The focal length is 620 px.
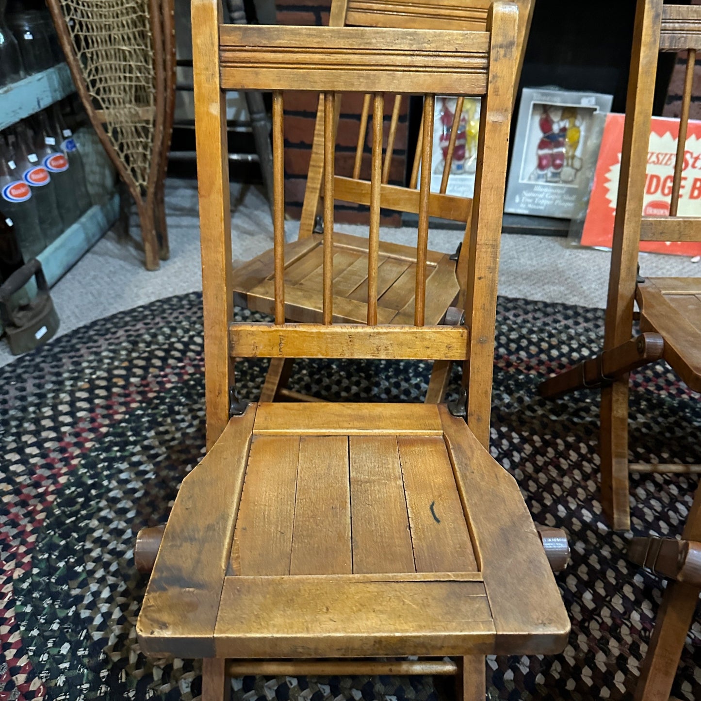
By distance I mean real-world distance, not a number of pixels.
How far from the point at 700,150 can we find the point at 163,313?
1.78m

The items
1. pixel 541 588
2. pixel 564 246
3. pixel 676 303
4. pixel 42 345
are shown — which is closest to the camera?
pixel 541 588

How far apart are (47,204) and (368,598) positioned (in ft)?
5.76

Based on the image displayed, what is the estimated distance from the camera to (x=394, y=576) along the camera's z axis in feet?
1.89

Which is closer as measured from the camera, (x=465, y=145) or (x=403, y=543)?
(x=403, y=543)

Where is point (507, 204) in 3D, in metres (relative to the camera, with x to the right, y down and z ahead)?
(0.61, -0.56, 2.39)

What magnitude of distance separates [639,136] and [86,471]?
119cm

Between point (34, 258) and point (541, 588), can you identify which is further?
point (34, 258)

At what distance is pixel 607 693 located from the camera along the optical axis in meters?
0.89

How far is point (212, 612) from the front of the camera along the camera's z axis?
0.54 meters

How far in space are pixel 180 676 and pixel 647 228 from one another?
1.05 metres

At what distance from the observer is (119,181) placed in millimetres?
2336

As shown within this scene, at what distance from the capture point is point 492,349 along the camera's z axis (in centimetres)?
79

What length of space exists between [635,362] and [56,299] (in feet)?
5.17

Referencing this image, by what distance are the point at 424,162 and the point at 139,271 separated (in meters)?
1.46

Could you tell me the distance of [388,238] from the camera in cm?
221

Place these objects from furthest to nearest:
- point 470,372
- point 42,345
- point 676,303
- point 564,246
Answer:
point 564,246, point 42,345, point 676,303, point 470,372

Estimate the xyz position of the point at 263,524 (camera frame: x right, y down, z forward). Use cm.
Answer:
(-9, 18, 65)

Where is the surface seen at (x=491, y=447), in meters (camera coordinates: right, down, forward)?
(0.30, 0.20, 1.31)

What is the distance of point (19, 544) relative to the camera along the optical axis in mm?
1084

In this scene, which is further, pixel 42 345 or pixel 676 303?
pixel 42 345

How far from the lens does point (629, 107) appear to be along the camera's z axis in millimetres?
1059

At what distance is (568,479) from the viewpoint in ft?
4.09
